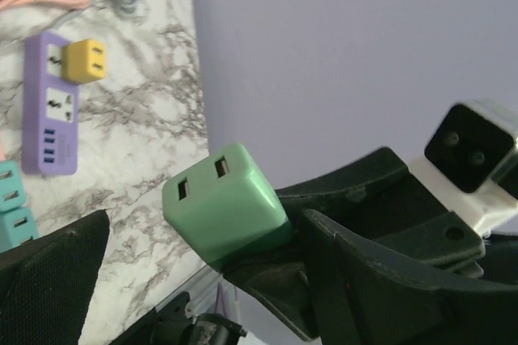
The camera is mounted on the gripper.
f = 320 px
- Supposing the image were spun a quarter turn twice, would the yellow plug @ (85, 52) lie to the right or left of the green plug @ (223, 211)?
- Right
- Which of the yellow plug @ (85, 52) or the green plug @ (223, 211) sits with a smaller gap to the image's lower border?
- The green plug
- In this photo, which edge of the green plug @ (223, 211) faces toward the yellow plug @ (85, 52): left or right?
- Left
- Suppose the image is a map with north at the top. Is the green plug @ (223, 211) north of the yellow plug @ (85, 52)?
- No
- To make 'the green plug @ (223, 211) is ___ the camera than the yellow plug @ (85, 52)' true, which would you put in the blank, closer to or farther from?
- Closer to
